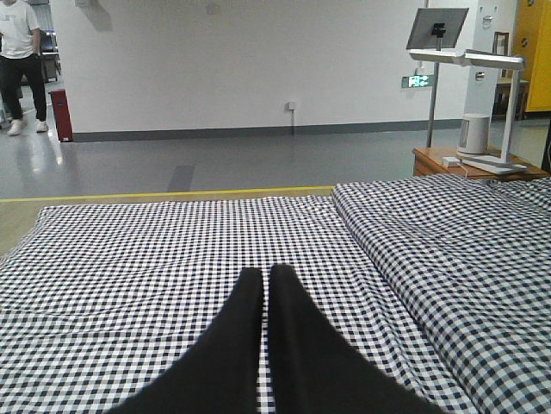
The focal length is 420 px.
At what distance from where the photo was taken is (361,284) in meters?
0.989

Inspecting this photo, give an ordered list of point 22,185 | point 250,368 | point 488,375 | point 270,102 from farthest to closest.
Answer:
point 270,102 → point 22,185 → point 488,375 → point 250,368

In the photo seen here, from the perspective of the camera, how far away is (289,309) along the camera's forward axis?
91 millimetres

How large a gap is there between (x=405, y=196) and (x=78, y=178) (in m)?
2.999

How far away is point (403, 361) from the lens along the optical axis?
0.737 meters

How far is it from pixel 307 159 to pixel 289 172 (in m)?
0.392

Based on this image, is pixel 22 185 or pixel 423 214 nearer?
pixel 423 214

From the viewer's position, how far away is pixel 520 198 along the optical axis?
50.47 inches

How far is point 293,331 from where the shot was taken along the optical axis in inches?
3.23

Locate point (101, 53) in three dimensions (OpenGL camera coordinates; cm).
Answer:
(-172.8, 142.7, -449.9)

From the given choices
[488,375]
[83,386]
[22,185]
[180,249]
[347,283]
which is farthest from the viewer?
[22,185]

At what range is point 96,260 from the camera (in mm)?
1135

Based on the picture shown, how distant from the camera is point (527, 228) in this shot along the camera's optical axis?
1.052 m

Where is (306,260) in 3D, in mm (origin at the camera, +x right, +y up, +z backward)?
(106, -185, -1098)

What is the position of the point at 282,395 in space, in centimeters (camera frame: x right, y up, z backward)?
(0.3, -4.0, -8.4)

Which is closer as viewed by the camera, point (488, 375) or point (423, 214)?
point (488, 375)

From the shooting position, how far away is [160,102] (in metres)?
4.692

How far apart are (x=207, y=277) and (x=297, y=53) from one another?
12.882ft

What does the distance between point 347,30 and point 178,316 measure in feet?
13.842

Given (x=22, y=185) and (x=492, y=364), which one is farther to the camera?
(x=22, y=185)

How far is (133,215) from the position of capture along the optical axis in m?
1.435

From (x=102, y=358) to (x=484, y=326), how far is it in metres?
0.670

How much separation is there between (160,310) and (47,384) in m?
0.248
